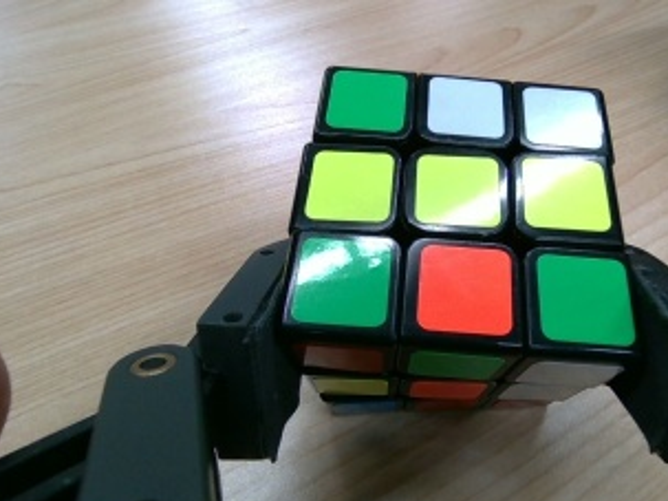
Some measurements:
[INFO] width across the cube located at <347, 188>: 0.016 m
[INFO] depth to the cube located at <347, 188>: 0.075 m
